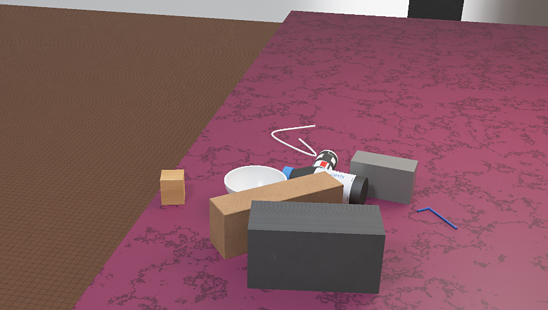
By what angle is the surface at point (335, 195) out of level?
90 degrees
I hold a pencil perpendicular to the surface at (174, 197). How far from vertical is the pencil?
90 degrees
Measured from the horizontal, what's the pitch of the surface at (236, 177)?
67 degrees
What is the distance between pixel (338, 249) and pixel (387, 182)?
24.1 cm
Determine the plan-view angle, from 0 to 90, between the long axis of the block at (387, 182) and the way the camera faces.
70 degrees
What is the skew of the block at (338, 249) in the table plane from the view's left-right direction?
2 degrees
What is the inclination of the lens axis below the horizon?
25 degrees
